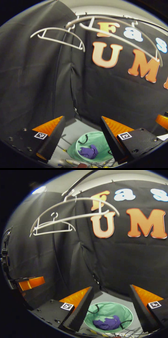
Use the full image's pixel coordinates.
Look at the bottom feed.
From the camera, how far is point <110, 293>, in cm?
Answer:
106.7 centimetres
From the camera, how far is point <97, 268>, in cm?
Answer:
113.6 centimetres
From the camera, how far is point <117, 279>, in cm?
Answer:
87.9 centimetres
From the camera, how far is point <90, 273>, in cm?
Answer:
120.7 centimetres
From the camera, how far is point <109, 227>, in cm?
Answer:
77.9 centimetres
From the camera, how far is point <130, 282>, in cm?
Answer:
73.6 centimetres
